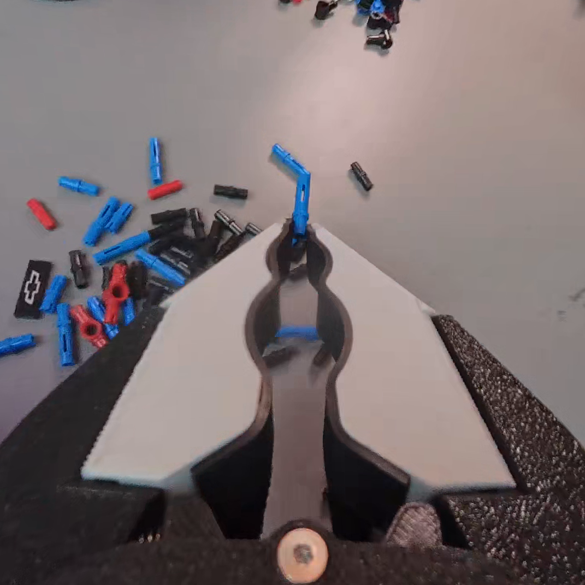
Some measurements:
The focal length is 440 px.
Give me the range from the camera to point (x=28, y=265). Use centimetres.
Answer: 17.8
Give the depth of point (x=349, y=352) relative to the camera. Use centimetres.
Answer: 8.7
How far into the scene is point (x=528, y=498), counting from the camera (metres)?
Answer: 0.063
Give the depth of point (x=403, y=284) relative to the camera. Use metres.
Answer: 0.211
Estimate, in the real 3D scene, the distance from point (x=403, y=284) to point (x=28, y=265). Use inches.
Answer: 6.4
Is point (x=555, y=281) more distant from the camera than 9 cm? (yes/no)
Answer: Yes
